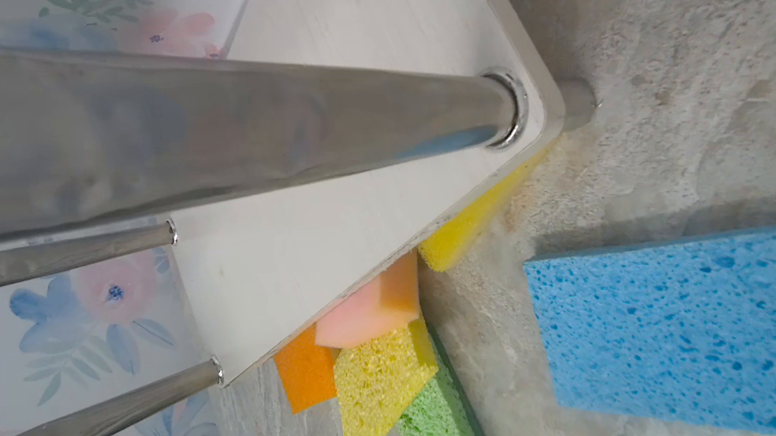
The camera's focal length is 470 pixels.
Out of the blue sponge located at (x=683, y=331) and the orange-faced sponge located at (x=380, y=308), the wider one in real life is the blue sponge.
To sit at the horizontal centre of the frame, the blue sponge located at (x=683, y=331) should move left.
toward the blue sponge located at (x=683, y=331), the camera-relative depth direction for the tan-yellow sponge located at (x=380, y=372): closer
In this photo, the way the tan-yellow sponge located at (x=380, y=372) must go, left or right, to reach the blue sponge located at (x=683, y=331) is right.
